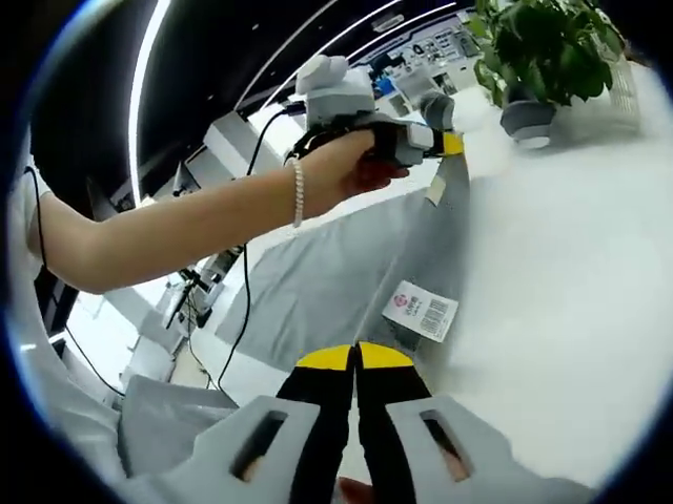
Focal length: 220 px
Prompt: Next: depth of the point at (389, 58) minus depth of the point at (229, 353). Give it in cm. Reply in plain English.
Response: From the viewpoint, the point at (389, 58) is farther than the point at (229, 353) by approximately 384 centimetres.

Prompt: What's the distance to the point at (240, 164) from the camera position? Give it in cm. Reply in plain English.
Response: From where the picture was taken, the point at (240, 164) is about 416 centimetres away.

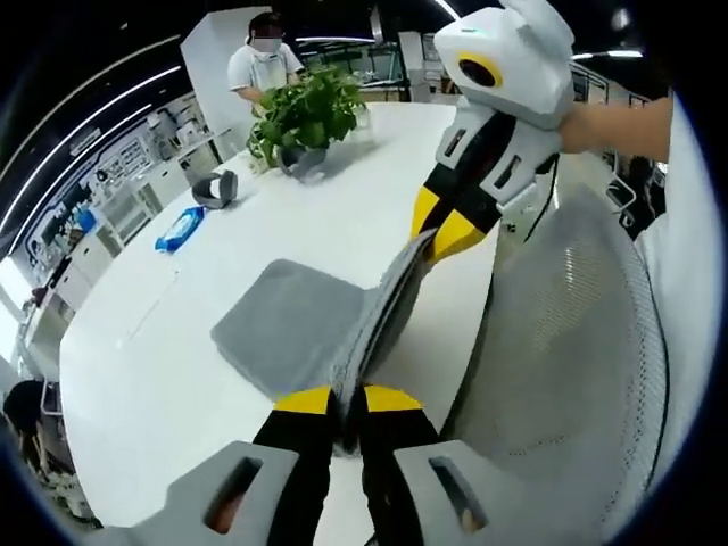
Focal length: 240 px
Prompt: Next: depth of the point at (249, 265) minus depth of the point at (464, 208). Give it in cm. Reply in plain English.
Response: From the viewpoint, the point at (249, 265) is farther than the point at (464, 208) by approximately 28 centimetres.

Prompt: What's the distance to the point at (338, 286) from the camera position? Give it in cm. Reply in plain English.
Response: From where the picture was taken, the point at (338, 286) is about 36 centimetres away.

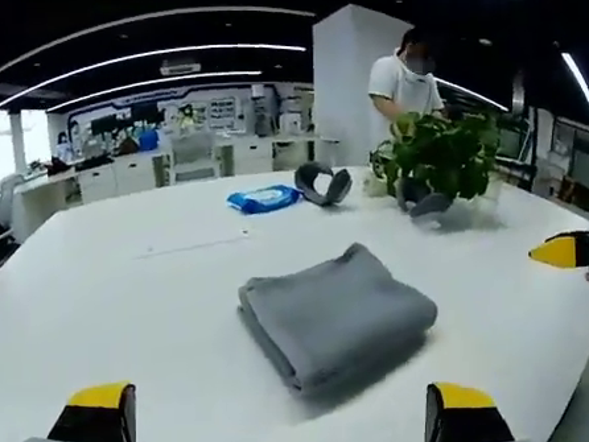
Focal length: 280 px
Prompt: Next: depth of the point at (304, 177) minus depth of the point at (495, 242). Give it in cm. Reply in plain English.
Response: From the viewpoint, the point at (304, 177) is farther than the point at (495, 242) by approximately 26 centimetres.

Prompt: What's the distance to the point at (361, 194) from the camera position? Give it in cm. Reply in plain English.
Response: From where the picture was taken, the point at (361, 194) is about 85 centimetres away.

